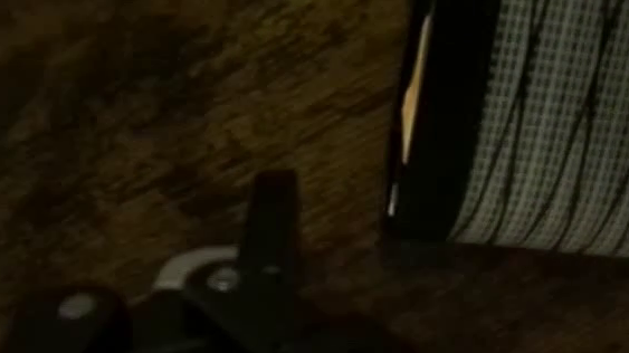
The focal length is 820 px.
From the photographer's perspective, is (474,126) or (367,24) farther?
(367,24)

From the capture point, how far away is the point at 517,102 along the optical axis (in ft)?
0.657

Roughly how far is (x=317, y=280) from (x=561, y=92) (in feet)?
0.316

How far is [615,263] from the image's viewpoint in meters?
0.252

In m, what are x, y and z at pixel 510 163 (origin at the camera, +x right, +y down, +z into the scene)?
(0.051, -0.003, 0.208)

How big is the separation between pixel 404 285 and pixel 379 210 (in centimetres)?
2.7

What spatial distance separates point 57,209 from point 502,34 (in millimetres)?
137

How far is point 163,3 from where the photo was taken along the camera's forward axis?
0.222 meters

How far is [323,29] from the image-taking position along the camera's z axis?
225 mm

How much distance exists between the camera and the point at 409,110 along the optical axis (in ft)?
0.677

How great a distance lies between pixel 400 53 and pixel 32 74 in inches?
3.99

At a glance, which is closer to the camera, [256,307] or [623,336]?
[256,307]

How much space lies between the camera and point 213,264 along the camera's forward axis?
4.72 inches

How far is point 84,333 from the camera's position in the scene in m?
0.105

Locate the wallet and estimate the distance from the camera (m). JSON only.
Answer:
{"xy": [596, 76], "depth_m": 0.200}

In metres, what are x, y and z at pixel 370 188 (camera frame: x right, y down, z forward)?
(0.017, 0.003, 0.242)

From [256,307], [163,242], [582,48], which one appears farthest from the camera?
[163,242]

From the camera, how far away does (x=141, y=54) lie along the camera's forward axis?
22.7cm
